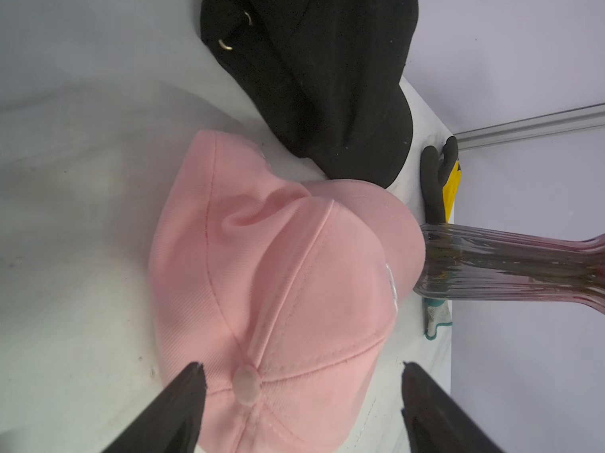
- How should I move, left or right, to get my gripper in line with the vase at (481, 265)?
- My answer: right.
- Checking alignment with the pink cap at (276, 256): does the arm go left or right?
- Going by the photo, left.
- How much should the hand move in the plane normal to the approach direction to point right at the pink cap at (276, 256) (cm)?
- You'd move 1.4 centimeters to the left and 2.0 centimeters up.
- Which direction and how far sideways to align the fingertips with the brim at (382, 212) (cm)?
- About 7.0 centimeters to the right, I think.
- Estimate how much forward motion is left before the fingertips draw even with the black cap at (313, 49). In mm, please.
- 93 millimeters or so.
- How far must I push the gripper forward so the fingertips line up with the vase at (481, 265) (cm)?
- 21.1 centimeters in the pointing direction.
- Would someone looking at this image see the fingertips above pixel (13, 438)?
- Yes.
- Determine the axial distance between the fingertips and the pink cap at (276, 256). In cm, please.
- Approx. 4.3 centimeters.
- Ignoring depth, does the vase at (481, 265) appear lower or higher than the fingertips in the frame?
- The vase at (481, 265) is higher in the frame.
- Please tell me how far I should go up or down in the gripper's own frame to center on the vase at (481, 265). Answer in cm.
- For the arm to point straight at the vase at (481, 265), its up/down shift in the gripper frame is 10.0 centimeters down.
